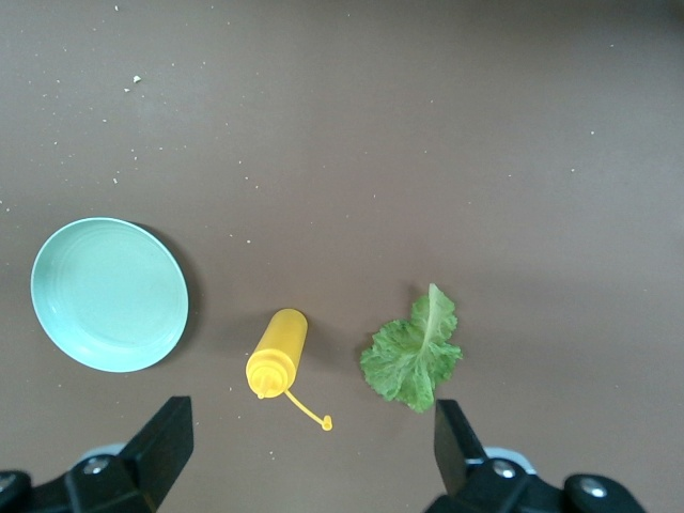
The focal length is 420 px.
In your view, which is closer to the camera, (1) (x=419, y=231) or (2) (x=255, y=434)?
(1) (x=419, y=231)

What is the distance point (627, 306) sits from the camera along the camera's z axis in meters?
0.499

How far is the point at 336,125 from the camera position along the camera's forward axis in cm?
47.6

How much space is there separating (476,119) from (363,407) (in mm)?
384

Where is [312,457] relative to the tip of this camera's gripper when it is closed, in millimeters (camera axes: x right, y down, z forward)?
(-33, 213, 399)

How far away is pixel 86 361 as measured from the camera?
0.525 m

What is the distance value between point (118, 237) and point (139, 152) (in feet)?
0.355

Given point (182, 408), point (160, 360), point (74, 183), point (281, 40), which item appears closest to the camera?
point (182, 408)

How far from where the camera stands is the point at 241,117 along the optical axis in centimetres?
47.9

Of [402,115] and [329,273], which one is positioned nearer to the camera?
[402,115]

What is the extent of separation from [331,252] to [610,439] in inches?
17.25

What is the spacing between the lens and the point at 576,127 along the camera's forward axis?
46.3 cm

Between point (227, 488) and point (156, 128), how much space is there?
49.1 cm

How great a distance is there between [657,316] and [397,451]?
0.369 metres

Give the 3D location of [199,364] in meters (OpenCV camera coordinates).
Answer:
(-0.192, 0.141, 0.543)

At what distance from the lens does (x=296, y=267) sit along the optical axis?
0.511 m

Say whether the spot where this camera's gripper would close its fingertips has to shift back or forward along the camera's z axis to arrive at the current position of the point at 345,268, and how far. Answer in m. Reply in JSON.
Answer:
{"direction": "forward", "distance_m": 0.345}

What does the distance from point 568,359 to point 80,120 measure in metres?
0.664

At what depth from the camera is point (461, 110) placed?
46.6 cm

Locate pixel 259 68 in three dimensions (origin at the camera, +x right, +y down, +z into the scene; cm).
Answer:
(-9.7, -21.6, 46.8)

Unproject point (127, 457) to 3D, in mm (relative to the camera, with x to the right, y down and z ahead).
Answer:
(-60, 55, 113)

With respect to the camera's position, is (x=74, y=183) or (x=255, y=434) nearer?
(x=74, y=183)

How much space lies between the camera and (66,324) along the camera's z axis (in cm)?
52.9

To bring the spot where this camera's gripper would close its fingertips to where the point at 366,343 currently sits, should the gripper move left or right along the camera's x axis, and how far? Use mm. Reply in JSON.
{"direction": "right", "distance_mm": 38}

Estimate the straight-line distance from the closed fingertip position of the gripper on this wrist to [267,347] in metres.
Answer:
0.243

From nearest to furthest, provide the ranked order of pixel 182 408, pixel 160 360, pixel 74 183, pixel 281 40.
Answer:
pixel 182 408, pixel 281 40, pixel 74 183, pixel 160 360

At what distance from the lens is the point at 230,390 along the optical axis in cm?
54.8
